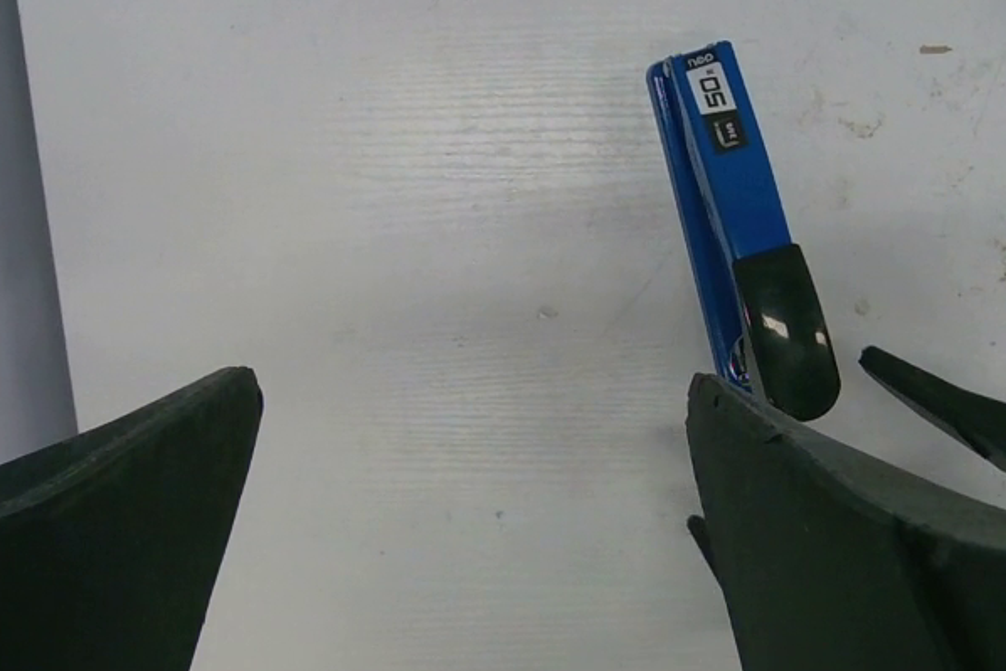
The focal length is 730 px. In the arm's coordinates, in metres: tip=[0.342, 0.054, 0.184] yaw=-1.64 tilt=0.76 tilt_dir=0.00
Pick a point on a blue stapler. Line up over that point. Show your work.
Blue stapler: at (769, 338)
Spot straight below the gripper: (514, 287)
Offset right in the image ≈ 0.096 m
Offset up in the image ≈ -0.010 m
Image right, in the arm's axes = (cos(yaw), sin(yaw)) = (cos(-1.64), sin(-1.64)) = (-0.069, -0.998)
Image up, in the arm's axes = (-sin(yaw), cos(yaw)) = (0.998, -0.069)
Move = offset right × image right + offset up × image up = 0.096 × (-0.069, -0.998) + (-0.010) × (0.998, -0.069) = (-0.017, -0.095) m
New position = tip + move = (0.342, 0.054) + (-0.017, -0.095) = (0.325, -0.041) m
Length of the move = √((-0.017)² + (-0.095)²) = 0.097 m
Lined up to begin with (within 0.02 m)? 0.097 ≥ 0.02, so no
